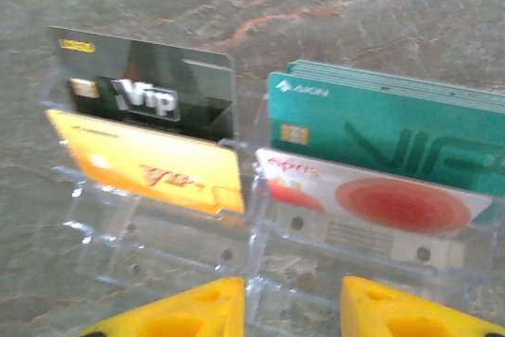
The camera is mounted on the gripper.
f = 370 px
Operator: From the end effector's own viewpoint, up or down to point at the black VIP card at [144, 90]?
Robot: Direction: up.
Operator: Tell me which is closer to the gripper: the gold card at [149, 169] or the teal card at [439, 146].
Robot: The teal card is the closer one.
Operator: Is the black VIP card at [144, 90] positioned to the left or right of the gripper in this frame?
Robot: Left, judging by the image.
Operator: How far is the white-and-red card at [382, 202] laterally from where the fingertips are? Answer in centimetres. No need to be exact.
Robot: Around 4 cm to the right.
Operator: Looking at this photo, what's the depth of the black VIP card at [144, 90]? Answer in centimetres. No need to be exact.
Robot: Maybe 16 cm.
Operator: How much further along its pointing direction must the tool tip go to reach the level of the white-and-red card at [382, 202]? Answer in centimetres. No need to be exact.
Robot: Roughly 6 cm ahead of the tips.
